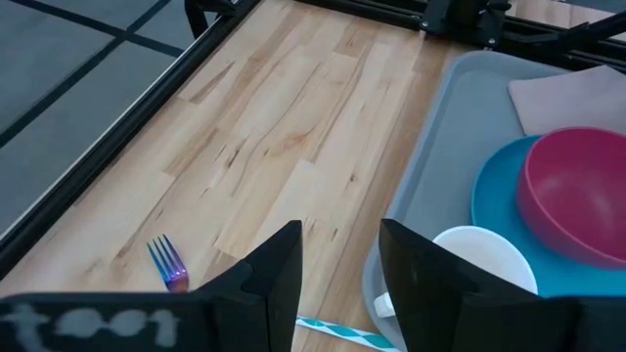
Query: how far away is the spot at pixel column 593, row 136 from the camera in this shot
Result: Maybe 0.333 m.
Query: how far away is the spot at pixel column 450, row 204 from the camera in this shot
Result: Maybe 0.377 m.
Query: how far away is the spot at pixel column 441, row 283 from the camera in this shot
Result: Maybe 0.066 m.
Query: how far away is the spot at pixel column 590, row 16 from the camera in this shot
Result: Maybe 0.557 m.
